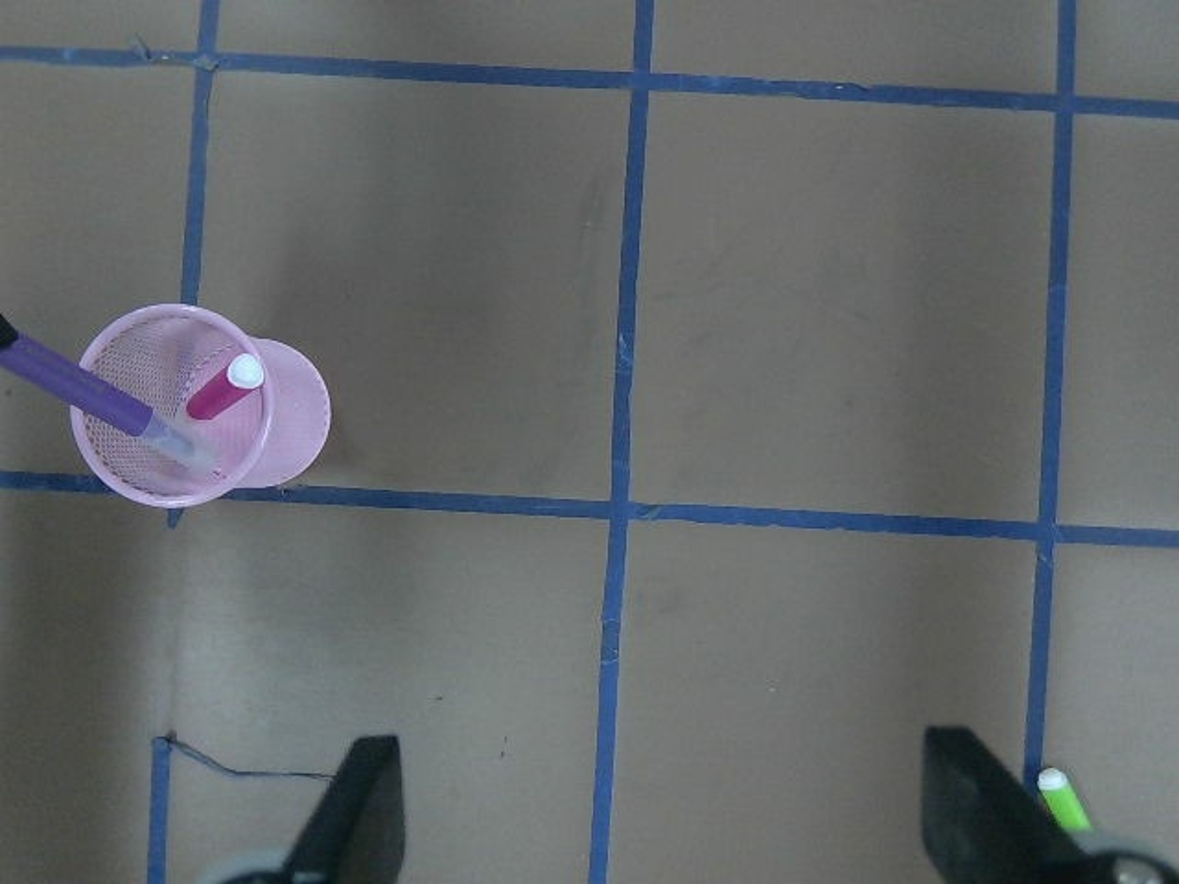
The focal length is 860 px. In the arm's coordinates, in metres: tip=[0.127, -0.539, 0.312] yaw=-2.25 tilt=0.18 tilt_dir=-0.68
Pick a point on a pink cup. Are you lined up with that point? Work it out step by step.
Pink cup: at (161, 350)
Going straight down, the gripper lands at: (618, 582)
Offset right in the picture ~ -0.224 m
Offset up in the picture ~ 0.123 m
Picture right, in the arm's axes = (cos(yaw), sin(yaw)) = (cos(-2.25), sin(-2.25)) = (-0.628, -0.778)
Picture up, in the arm's axes = (-sin(yaw), cos(yaw)) = (0.778, -0.628)
Move = offset right * picture right + offset up * picture up = -0.224 * (-0.628, -0.778) + 0.123 * (0.778, -0.628) = (0.236, 0.097) m
Target = tip + move = (0.127, -0.539) + (0.236, 0.097) = (0.363, -0.442) m
Length of the move = sqrt(0.236**2 + 0.097**2) = 0.255 m
Lined up (within 0.02 m)? 0.255 >= 0.02, so no
